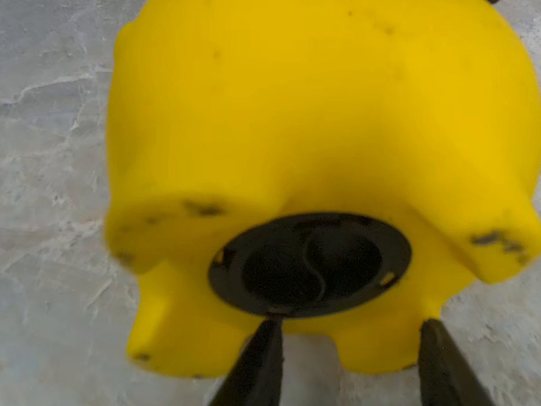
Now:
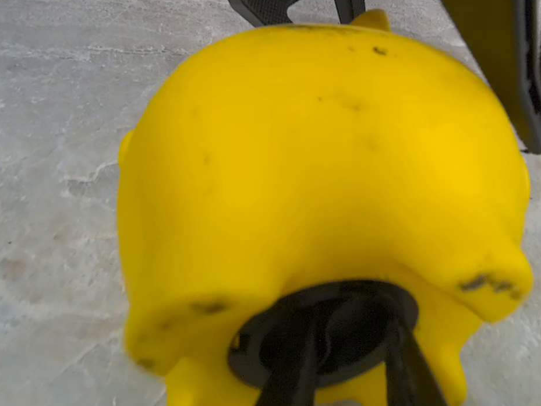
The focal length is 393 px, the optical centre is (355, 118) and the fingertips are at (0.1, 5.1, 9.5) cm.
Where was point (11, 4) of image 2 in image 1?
out of view
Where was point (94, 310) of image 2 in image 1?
[22, 223]
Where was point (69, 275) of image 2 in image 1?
out of view
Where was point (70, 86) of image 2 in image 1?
out of view
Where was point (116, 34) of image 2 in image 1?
out of view
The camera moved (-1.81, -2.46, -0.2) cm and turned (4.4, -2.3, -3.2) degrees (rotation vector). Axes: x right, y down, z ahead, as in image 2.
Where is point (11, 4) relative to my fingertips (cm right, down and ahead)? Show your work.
In image 1: out of view, so can't triangulate
Depth by eye ~ 20.4 cm
Right of the camera ~ -17.8 cm
Down from the camera ~ -5.6 cm
Offset = (right, down, depth) - fingertips = (-17.8, -5.6, 20.4) - (0.1, 5.1, 9.5) = (-17.9, -10.7, 10.9) cm
Would closing now pinch that exact spot? no
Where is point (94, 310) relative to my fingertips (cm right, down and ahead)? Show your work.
In image 1: (22, 223)
Lens distortion: small
Corrected for the turn = (22, 223) rotated by (-4.4, 2.3, 3.2) degrees = (35, 234)
Disparity in y = 234 - 310 = -76 px
Pixels from centre = 234 - 118 = 116 px
Depth = (focal length * move down - pixels from centre * move ahead) / disparity = (393 * (-2.46) - 116 * (-0.2)) / (-76) = (-966.78 - (-23.2)) / (-76) = -943.58 / (-76) = 12.4 cm
Right of the camera ~ -8.2 cm
Down from the camera ~ 5.7 cm
Offset = (right, down, depth) - fingertips = (-8.2, 5.7, 12.4) - (0.1, 5.1, 9.5) = (-8.3, 0.6, 2.9) cm
Would closing now pinch that exact spot? no
